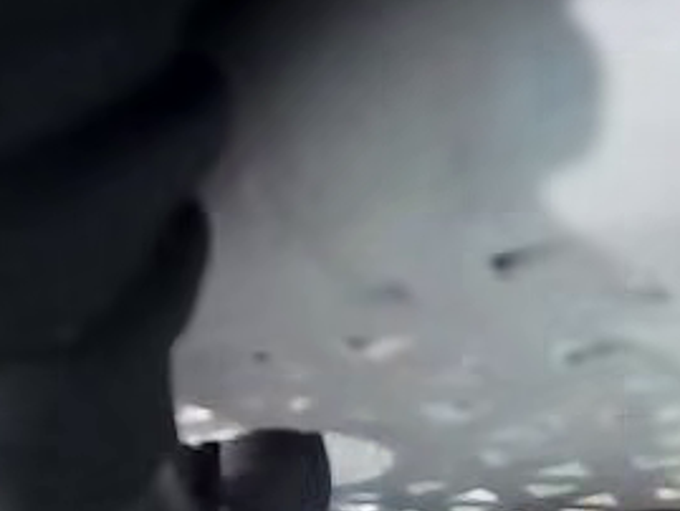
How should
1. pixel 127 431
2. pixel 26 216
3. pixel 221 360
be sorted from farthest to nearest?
pixel 221 360, pixel 127 431, pixel 26 216

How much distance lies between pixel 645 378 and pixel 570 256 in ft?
0.13

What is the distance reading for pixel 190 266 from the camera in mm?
72

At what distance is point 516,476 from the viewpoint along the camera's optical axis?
0.14 meters

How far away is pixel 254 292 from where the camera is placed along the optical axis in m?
0.09

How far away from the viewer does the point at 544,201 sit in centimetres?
7.1

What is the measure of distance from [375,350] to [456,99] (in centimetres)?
4.7

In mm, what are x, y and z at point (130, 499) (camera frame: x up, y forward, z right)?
(-28, 86, -24)

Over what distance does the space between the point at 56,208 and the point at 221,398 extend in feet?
0.22

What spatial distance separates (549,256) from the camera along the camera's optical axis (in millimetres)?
78

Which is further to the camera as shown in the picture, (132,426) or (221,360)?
(221,360)

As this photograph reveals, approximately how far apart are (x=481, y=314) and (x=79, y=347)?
4.7 cm

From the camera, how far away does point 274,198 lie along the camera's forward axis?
7.5cm

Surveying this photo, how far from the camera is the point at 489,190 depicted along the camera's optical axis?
0.07 meters

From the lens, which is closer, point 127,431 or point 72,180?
point 72,180

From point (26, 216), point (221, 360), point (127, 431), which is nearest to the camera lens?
point (26, 216)

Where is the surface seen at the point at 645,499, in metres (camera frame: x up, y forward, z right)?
(-0.050, 0.150, 0.063)

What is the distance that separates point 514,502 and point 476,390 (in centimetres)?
5.8

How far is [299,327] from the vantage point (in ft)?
0.32

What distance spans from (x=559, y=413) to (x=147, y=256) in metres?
0.08

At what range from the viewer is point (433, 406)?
11.8cm

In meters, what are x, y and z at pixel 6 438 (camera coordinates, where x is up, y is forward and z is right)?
(-0.017, 0.069, -0.030)
